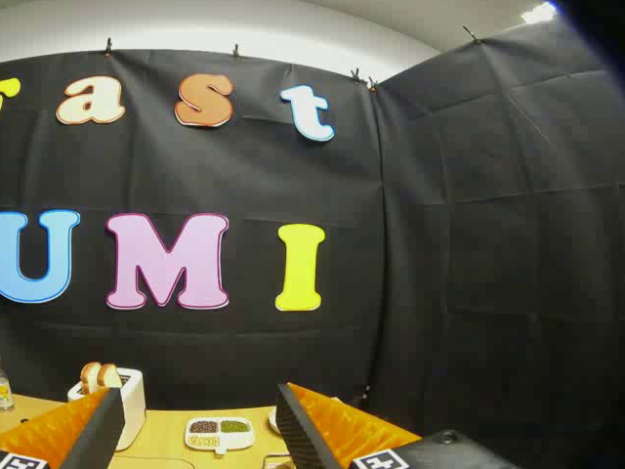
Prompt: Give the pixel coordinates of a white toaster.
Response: (134, 405)

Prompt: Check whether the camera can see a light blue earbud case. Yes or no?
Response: no

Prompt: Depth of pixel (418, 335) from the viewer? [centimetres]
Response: 101 cm

